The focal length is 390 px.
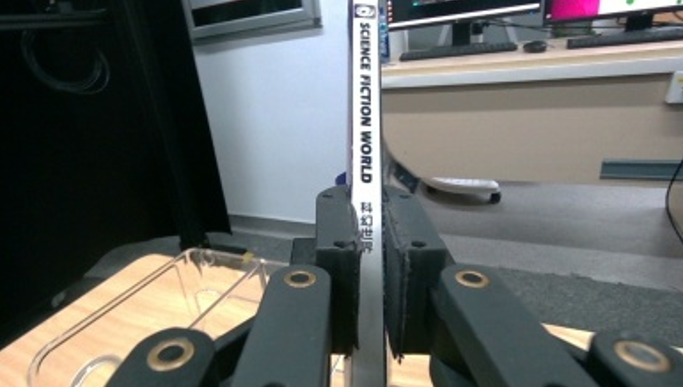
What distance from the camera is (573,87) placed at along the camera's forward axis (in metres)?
1.180

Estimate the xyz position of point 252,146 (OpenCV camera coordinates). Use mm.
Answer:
(-414, -219, 1786)

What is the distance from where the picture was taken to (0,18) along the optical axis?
1067 millimetres

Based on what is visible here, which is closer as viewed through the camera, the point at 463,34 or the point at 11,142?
the point at 11,142

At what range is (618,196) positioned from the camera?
1.827 meters

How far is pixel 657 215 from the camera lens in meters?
1.647

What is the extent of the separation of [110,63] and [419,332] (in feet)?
5.574

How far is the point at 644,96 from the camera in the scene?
1120 mm

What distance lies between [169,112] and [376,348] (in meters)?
1.648

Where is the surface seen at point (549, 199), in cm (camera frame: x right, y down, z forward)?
(100.2, 3.0, 188.4)

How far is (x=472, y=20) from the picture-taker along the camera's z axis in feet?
5.220

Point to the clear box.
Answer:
[132, 322]

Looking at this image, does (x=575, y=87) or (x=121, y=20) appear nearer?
(x=575, y=87)

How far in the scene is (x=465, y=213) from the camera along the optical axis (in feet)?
6.098

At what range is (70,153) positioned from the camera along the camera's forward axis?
1392mm

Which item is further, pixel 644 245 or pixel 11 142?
pixel 644 245

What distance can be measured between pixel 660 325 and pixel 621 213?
681 millimetres

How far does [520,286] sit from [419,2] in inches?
47.24
